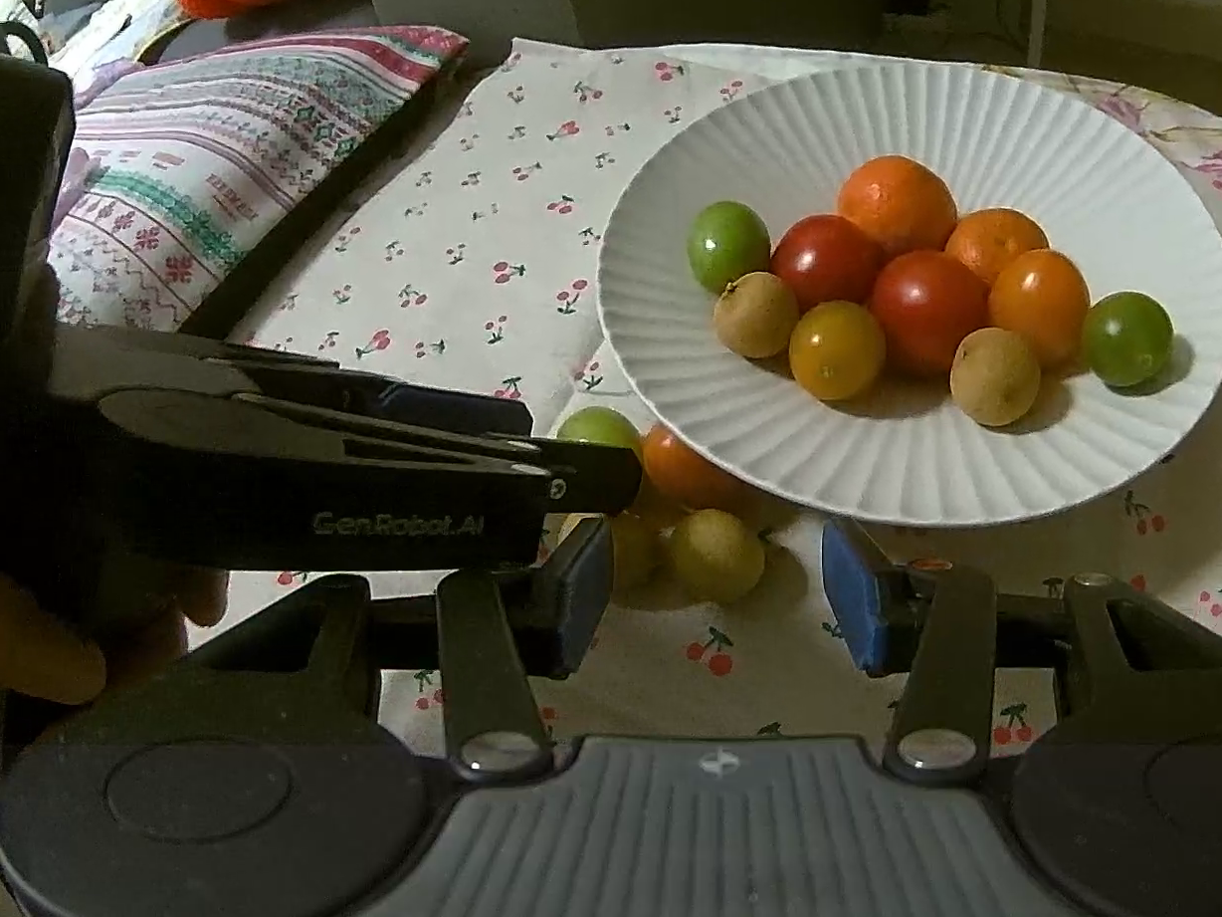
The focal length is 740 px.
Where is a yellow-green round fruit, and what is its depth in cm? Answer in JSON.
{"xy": [719, 559], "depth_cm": 19.6}
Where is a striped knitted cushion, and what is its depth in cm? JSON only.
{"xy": [211, 150], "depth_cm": 33.3}
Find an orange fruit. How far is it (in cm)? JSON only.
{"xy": [891, 199], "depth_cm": 24.1}
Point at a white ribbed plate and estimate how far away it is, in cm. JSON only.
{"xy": [902, 456], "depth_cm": 19.5}
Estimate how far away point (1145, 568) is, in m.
0.190
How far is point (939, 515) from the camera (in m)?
0.167
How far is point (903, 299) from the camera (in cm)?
21.5
